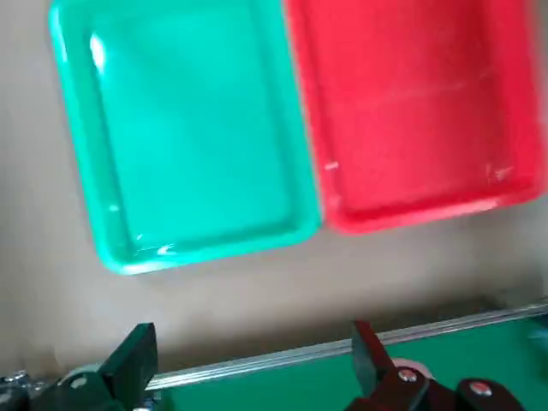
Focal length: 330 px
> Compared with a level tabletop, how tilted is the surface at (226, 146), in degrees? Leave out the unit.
1
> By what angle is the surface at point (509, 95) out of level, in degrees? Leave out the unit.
60
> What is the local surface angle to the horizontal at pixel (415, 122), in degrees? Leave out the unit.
0
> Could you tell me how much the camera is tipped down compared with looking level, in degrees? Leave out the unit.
88
